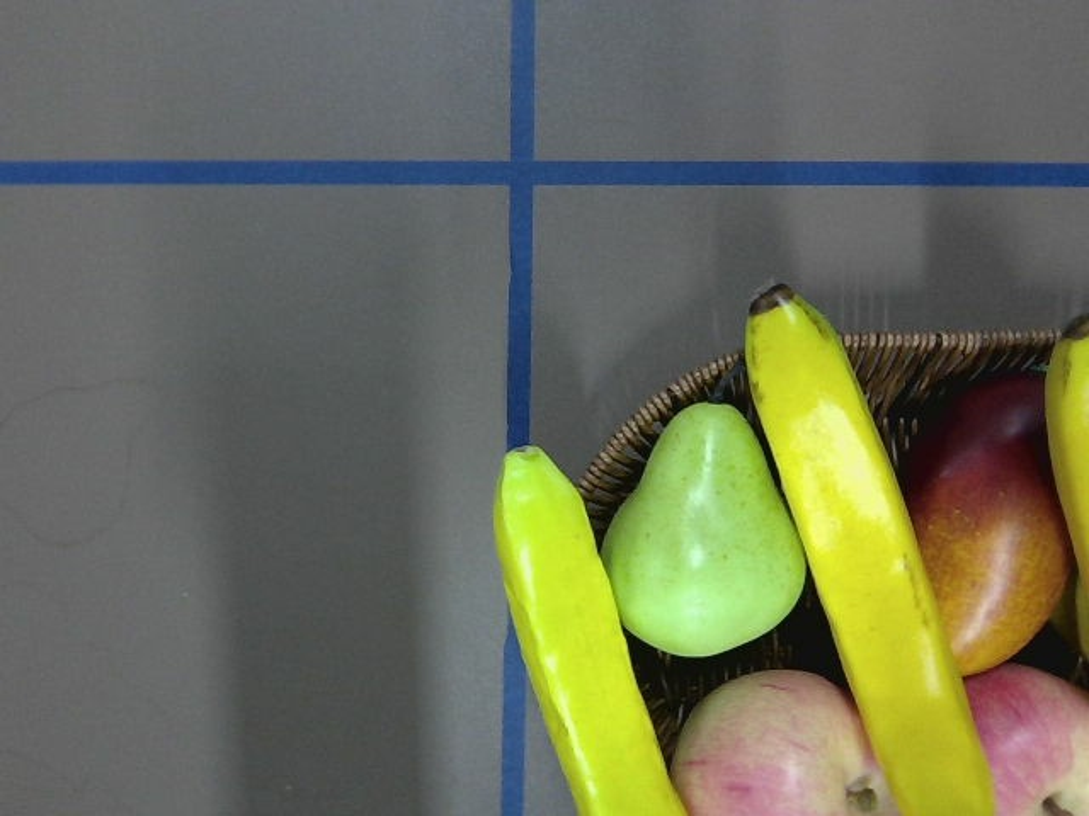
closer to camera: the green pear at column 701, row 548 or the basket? the green pear
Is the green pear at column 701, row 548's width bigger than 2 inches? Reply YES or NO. YES
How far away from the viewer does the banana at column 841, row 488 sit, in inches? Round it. 11 inches
